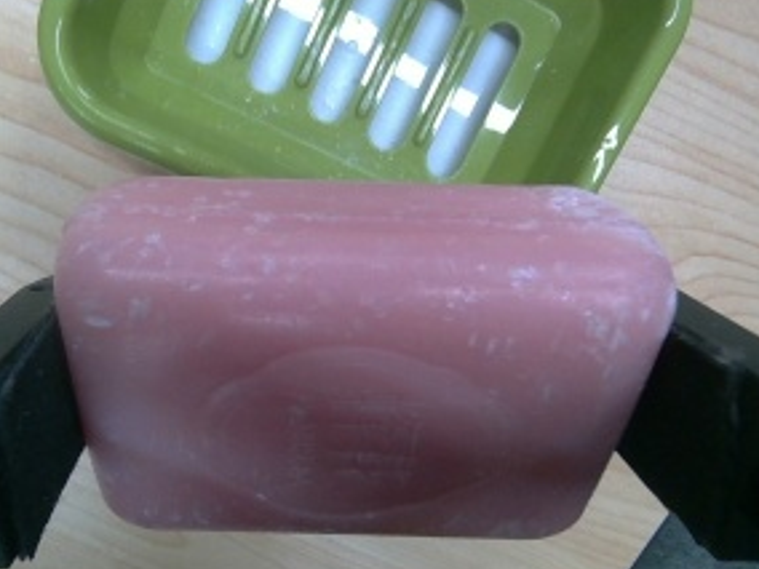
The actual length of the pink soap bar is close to 71 mm.
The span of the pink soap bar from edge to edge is 48 mm.
